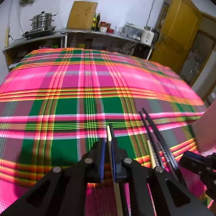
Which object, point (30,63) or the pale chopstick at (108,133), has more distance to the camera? point (30,63)
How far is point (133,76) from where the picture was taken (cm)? about 26.8 cm
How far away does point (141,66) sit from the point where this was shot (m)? about 0.365 m
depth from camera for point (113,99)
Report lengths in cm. about 18.7 cm
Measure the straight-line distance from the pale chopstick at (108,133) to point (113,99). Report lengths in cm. about 7.3 cm
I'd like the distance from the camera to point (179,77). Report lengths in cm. about 45.4 cm
